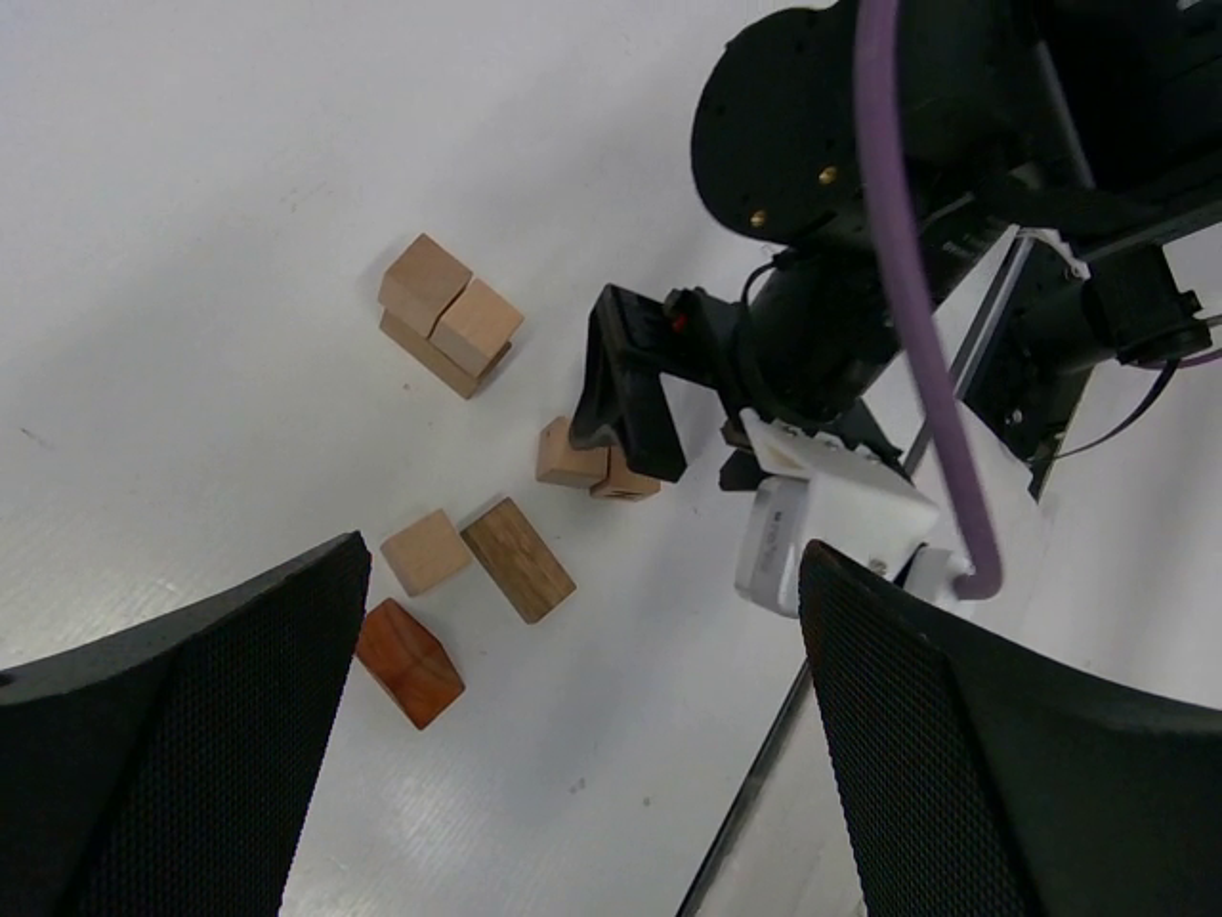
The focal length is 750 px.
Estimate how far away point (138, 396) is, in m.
0.339
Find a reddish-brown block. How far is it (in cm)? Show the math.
Position in the image: (407, 661)
Endpoints: (381, 683), (434, 637)
Size in the image = √((434 − 381)² + (683 − 637)²) = 70 px
Actual size ≈ 3.0 cm
Distance from the camera = focal length × actual size ÷ size in the image = 750 × 3.0 ÷ 70 = 32.1 cm
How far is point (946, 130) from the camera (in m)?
0.184
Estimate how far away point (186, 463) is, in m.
0.341
